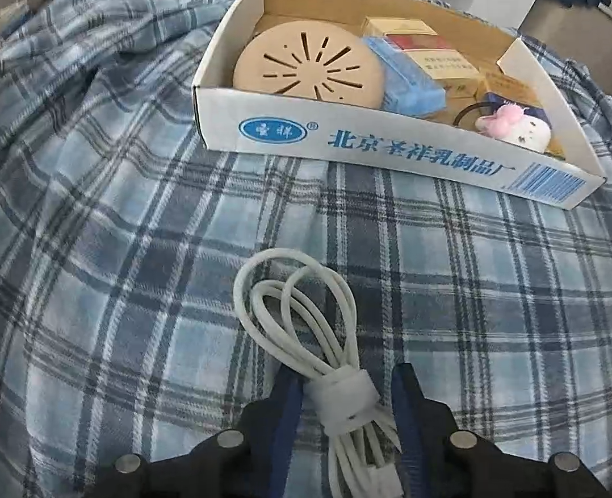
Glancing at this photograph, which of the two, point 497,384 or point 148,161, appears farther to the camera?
point 148,161

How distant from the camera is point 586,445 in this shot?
11.6 centimetres

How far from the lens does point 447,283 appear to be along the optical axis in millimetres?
153

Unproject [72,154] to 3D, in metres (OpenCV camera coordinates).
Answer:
(-0.120, -0.050, 0.144)

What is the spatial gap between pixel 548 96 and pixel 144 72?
30.3 centimetres

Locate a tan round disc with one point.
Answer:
(310, 65)

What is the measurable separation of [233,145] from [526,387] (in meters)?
0.185

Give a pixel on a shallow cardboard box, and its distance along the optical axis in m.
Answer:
(392, 156), 0.168 m

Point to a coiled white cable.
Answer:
[315,349]

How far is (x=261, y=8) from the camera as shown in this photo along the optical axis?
240mm

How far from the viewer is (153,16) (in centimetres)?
21.0

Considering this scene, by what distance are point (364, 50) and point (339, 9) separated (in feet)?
0.396

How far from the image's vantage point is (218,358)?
12.8 centimetres

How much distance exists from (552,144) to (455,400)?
0.191m

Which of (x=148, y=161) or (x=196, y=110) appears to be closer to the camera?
(x=196, y=110)

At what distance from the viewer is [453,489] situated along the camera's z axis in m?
0.057

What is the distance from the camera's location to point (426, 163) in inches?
6.68

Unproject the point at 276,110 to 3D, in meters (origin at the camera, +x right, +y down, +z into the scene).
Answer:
(-0.014, -0.061, 0.145)

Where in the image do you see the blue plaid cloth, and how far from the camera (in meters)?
[63, 252], 0.125 meters

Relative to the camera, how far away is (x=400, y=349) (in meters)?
0.136

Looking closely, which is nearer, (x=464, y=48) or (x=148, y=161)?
(x=148, y=161)
